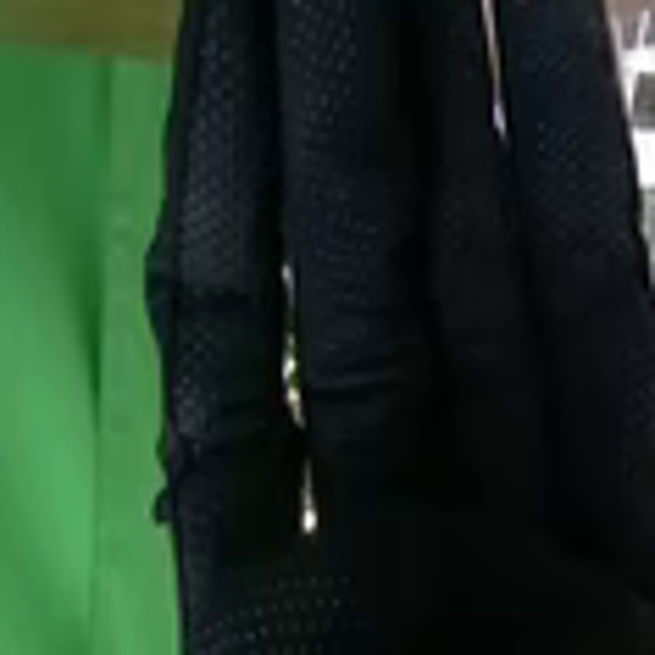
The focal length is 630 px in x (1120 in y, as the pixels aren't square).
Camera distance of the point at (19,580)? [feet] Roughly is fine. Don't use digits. four feet
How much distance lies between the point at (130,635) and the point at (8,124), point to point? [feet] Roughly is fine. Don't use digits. two feet
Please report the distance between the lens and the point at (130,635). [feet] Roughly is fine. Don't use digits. four feet
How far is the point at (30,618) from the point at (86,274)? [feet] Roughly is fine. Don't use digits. one foot
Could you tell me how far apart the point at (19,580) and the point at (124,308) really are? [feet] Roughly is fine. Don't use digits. one foot
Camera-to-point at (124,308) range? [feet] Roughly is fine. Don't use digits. four feet
